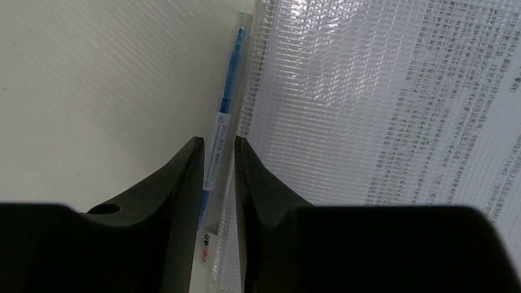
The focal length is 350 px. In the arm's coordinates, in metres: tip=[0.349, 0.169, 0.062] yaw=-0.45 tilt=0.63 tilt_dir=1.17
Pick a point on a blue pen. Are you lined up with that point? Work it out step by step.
Blue pen: pixel (214, 153)
Going straight down, the gripper lands at: (226, 113)
Offset right in the picture ≈ -0.007 m
Offset up in the picture ≈ -0.025 m
Picture right, in the arm's axes = (cos(yaw), sin(yaw)) = (cos(-0.45), sin(-0.45)) = (0.900, -0.435)
Picture up, in the arm's axes = (-sin(yaw), cos(yaw)) = (0.435, 0.900)
Move = offset right * picture right + offset up * picture up = -0.007 * (0.900, -0.435) + (-0.025) * (0.435, 0.900) = (-0.017, -0.019) m
Target = tip + move = (0.349, 0.169) + (-0.017, -0.019) = (0.332, 0.150) m
Length of the move = sqrt((-0.017)^2 + (-0.019)^2) = 0.025 m
Lined up (within 0.02 m)? 0.025 >= 0.02, so no
